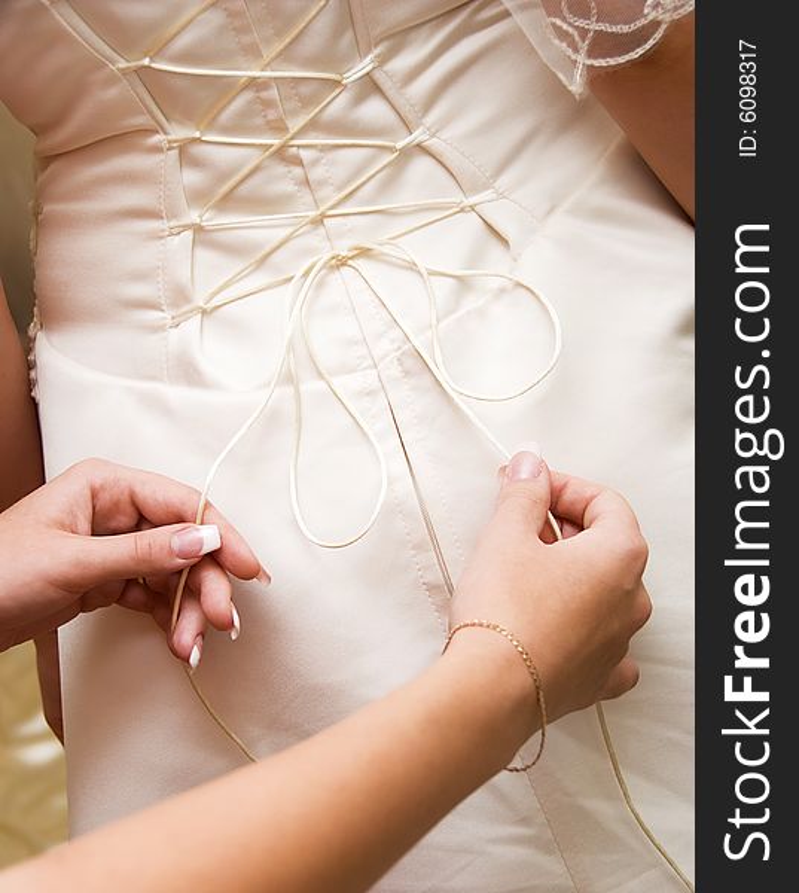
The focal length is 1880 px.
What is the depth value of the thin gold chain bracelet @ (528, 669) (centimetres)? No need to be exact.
The depth is 77 centimetres.
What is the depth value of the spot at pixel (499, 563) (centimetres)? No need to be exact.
The depth is 79 centimetres.
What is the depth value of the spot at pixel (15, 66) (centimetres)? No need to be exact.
The depth is 89 centimetres.
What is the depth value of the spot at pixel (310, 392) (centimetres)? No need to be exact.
The depth is 88 centimetres.
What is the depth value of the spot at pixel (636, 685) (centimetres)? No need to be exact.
The depth is 86 centimetres.
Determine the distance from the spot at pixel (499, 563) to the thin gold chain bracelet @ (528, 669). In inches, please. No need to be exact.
Estimated: 2 inches.
